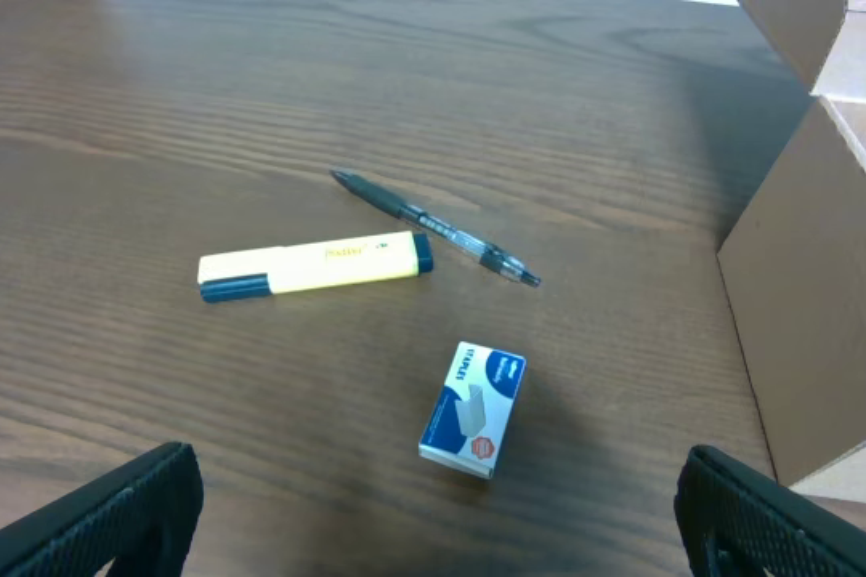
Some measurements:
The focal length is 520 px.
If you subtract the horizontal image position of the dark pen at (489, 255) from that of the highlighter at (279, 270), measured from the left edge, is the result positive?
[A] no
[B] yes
A
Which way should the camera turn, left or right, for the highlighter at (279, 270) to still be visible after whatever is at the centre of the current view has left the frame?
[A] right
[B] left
B
